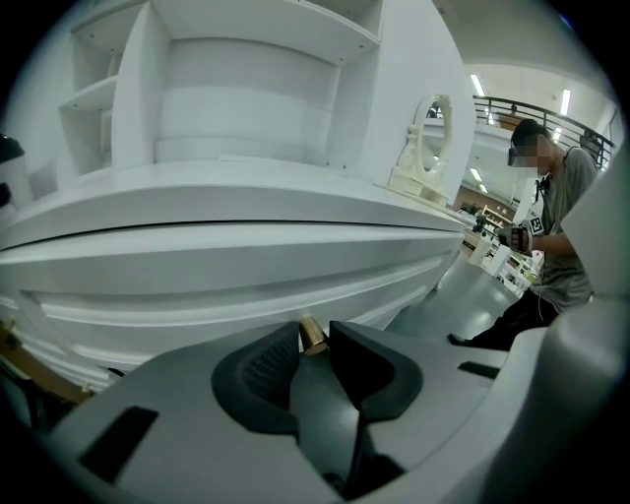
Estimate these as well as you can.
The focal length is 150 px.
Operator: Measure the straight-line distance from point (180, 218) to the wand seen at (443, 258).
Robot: I can't tell, because I don't see any wand.
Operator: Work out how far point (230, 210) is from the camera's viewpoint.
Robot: 7.4 cm
